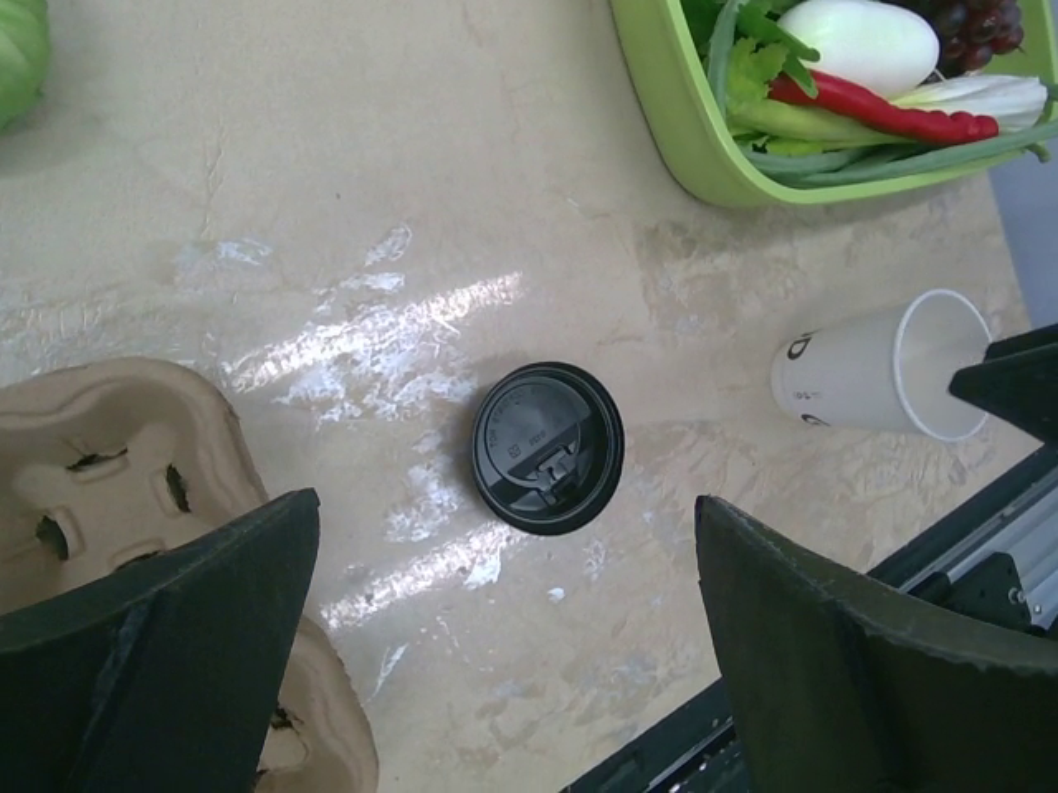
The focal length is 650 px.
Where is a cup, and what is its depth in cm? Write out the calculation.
Position in the image: (876, 370)
Endpoints: (876, 429), (884, 309)
Size in pixels = sqrt((884 - 876)^2 + (429 - 309)^2) = 120 px
Actual size ≈ 7.1 cm
Depth = focal length * actual size / size in pixels = 650 * 7.1 / 120 = 38.5 cm
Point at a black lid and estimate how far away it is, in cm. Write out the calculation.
Position in the image: (549, 433)
Endpoints: (548, 364), (548, 534)
Size in pixels = 534 - 364 = 170 px
Actual size ≈ 9.5 cm
Depth = focal length * actual size / size in pixels = 650 * 9.5 / 170 = 36.3 cm
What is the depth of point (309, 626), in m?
0.260
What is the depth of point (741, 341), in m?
0.448
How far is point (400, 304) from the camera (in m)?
0.352
